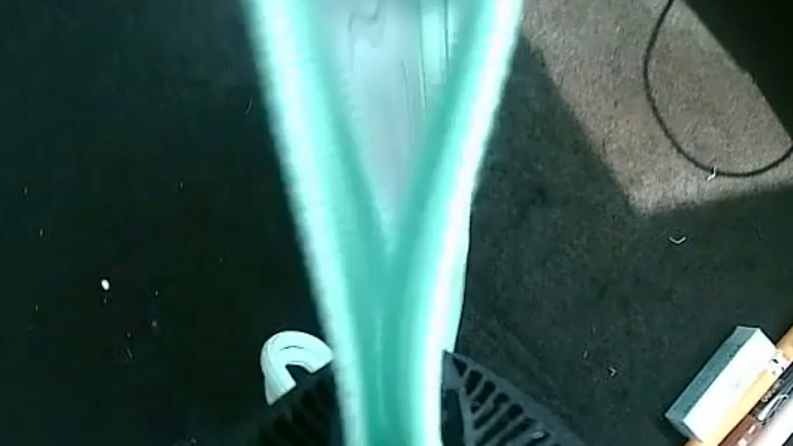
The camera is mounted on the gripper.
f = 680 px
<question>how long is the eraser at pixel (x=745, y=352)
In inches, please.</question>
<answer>Roughly 2.7 in.</answer>
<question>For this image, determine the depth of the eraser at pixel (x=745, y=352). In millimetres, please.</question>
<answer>Maybe 351 mm.</answer>
